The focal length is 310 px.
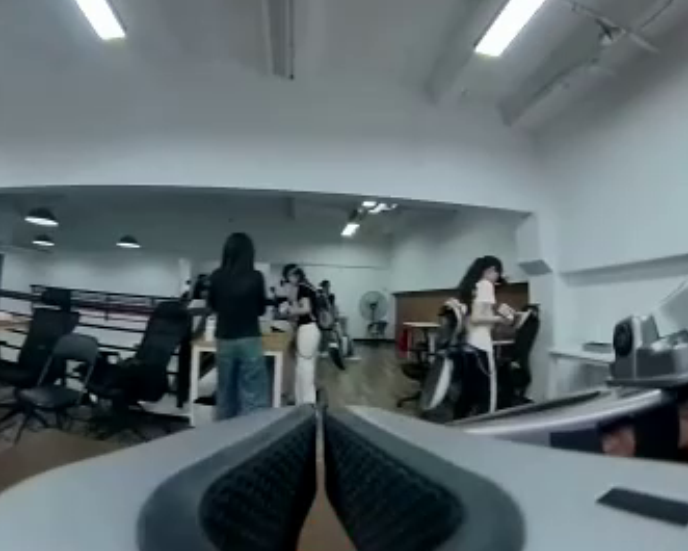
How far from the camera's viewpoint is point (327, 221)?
466.6 cm

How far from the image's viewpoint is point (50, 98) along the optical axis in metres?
2.216

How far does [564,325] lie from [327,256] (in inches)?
124.73

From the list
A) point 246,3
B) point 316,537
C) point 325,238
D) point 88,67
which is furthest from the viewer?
point 325,238

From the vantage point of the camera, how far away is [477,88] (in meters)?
2.734

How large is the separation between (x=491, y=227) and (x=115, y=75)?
4778 mm

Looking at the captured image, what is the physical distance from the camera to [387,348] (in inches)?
199.39

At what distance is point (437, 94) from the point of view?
109.23 inches

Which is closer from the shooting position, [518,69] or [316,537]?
[316,537]

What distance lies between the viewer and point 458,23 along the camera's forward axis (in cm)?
205.2

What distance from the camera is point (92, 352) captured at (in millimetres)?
1664

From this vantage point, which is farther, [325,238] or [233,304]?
[325,238]

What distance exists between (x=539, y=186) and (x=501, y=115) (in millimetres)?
857

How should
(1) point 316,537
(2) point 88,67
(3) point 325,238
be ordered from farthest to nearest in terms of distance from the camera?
1. (3) point 325,238
2. (2) point 88,67
3. (1) point 316,537

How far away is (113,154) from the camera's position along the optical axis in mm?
2345

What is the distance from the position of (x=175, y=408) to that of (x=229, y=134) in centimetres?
249.0

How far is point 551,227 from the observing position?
2969mm

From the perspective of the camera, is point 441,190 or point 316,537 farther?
point 441,190

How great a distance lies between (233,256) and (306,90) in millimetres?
1852

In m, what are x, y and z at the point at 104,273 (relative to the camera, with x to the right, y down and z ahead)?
(-3.548, 0.011, 3.906)

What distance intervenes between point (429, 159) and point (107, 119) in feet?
10.457

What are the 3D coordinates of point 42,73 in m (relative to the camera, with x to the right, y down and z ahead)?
(-3.349, -2.252, 2.171)

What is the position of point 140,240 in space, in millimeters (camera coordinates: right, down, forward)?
(-2984, -497, 4019)
